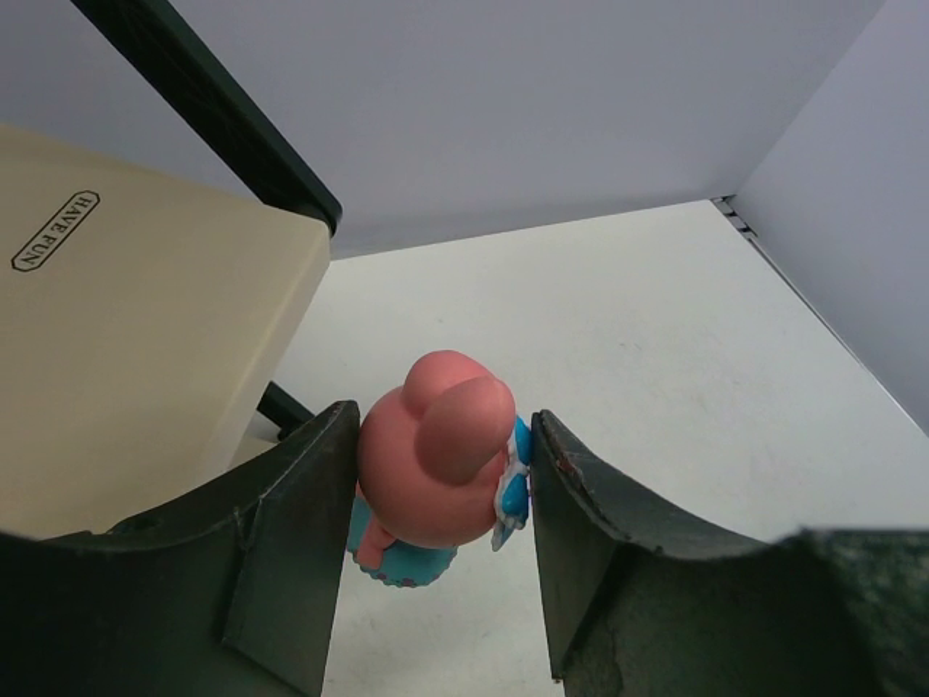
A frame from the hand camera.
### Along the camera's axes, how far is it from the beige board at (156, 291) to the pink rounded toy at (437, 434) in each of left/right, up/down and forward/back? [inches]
right by 3.9, then down by 1.5, then back by 2.9

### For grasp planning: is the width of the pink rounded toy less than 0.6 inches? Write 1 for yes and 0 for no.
0

